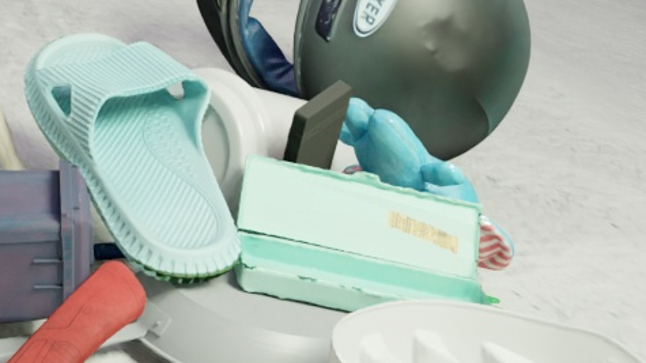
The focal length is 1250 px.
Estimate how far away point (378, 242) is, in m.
0.873
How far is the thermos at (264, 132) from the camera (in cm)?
105.6
